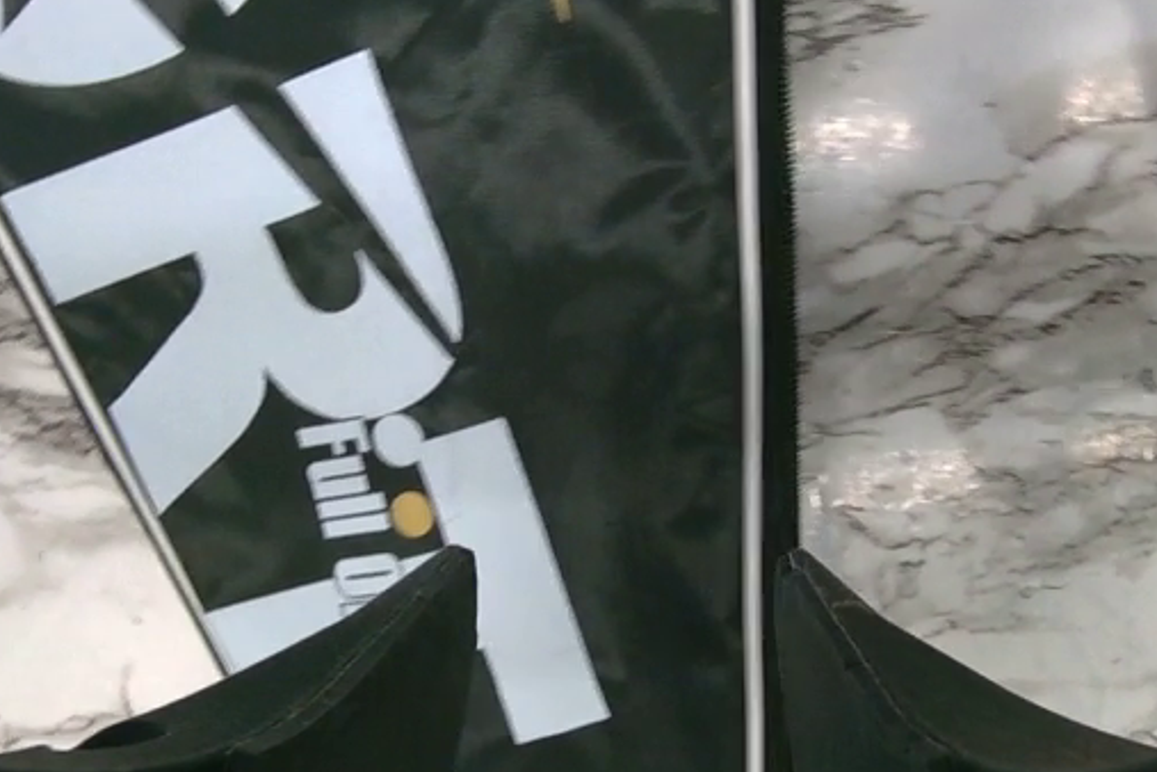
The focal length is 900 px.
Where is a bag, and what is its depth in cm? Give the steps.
Position in the image: (382, 202)
Endpoints: (107, 447), (796, 436)
Apparent size = √((796 − 107)² + (447 − 436)²) = 689 px
Physical size ≈ 19.4 cm
Depth = focal length × physical size / apparent size = 900 × 19.4 / 689 = 25.3 cm
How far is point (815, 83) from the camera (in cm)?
22.9
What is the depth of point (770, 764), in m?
0.267
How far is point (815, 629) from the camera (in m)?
0.112
